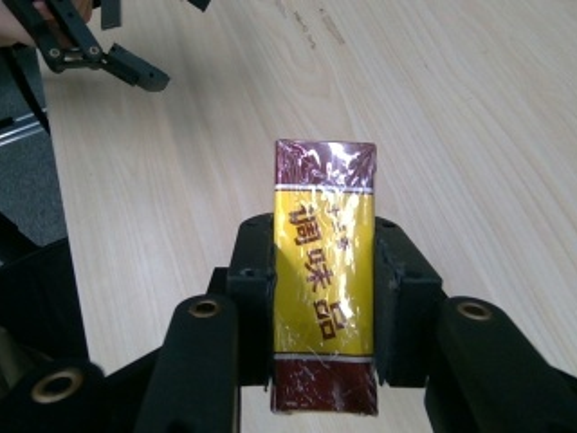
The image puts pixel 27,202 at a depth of 42.8 inches.
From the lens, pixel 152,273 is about 12.2 inches away.
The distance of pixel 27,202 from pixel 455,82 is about 45.7 inches.
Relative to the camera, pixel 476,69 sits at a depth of 13.5 inches.
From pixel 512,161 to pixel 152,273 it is 11.8 inches.
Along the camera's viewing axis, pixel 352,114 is 13.4 inches out.
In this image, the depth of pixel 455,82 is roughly 13.5 inches.
